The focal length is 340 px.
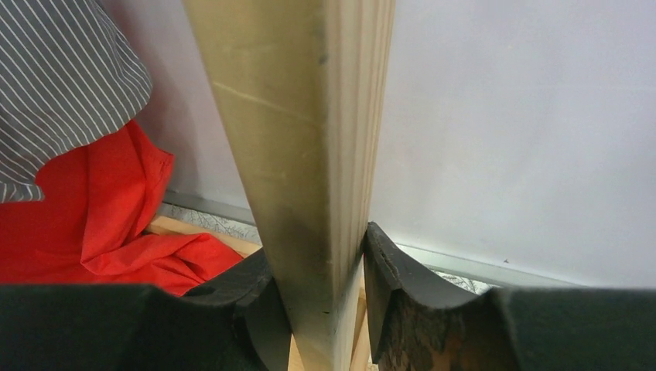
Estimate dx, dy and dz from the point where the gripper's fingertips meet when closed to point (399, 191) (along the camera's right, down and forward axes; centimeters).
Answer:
(8.2, -1.6, 25.1)

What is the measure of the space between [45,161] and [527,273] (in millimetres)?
544

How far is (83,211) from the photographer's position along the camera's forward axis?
1.254ft

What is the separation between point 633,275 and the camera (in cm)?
39.8

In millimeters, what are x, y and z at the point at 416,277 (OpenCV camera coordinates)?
(21, 22, 84)

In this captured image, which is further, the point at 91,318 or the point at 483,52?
the point at 483,52

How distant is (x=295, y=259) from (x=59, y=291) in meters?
0.052

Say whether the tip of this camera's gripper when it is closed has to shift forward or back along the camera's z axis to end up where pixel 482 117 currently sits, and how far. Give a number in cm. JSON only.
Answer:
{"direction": "forward", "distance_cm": 15.3}

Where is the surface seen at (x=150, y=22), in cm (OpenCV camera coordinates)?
(-17.3, -16.0, 31.7)

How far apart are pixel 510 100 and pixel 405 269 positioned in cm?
25.5

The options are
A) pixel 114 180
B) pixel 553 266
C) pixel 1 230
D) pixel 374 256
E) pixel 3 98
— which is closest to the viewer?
pixel 374 256

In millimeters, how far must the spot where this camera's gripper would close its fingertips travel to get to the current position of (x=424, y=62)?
196

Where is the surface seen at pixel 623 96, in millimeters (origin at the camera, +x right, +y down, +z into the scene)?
(228, -73, 258)

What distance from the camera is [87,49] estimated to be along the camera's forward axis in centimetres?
25.1

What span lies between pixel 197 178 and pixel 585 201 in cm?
47.7

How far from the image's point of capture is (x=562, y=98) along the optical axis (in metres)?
0.272

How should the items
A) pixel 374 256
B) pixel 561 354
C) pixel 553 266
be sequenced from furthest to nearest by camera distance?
pixel 553 266, pixel 374 256, pixel 561 354

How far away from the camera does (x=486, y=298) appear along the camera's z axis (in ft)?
0.134

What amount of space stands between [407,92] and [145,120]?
1.059 ft

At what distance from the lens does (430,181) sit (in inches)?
14.78

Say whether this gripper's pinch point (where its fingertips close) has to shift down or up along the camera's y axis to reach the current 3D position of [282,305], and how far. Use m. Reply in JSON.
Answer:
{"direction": "down", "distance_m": 0.020}

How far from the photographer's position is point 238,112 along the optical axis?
5.2 cm

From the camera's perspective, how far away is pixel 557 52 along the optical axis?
248mm

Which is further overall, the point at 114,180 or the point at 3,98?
the point at 114,180

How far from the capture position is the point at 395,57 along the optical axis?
0.283 meters

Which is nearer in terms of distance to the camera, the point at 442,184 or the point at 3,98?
the point at 3,98

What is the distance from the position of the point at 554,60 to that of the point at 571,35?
0.020m
